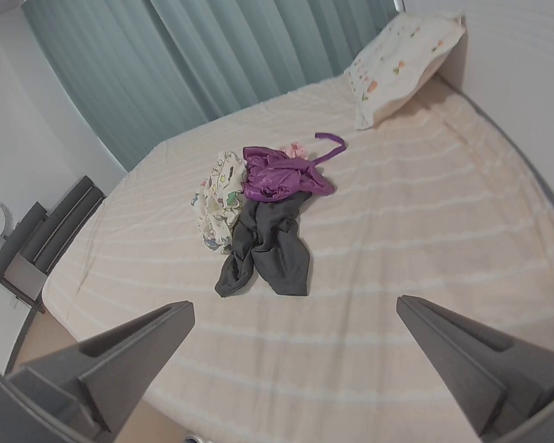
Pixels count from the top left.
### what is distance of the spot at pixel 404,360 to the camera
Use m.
It's roughly 0.244m from the lens.

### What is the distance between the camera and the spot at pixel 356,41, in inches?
Depth: 44.1in.

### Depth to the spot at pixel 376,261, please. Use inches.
It's roughly 13.9in from the lens.

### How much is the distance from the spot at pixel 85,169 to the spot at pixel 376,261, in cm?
Straight line: 319.4cm.

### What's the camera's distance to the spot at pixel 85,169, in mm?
Somewhere near 2197mm.

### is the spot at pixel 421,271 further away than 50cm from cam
no

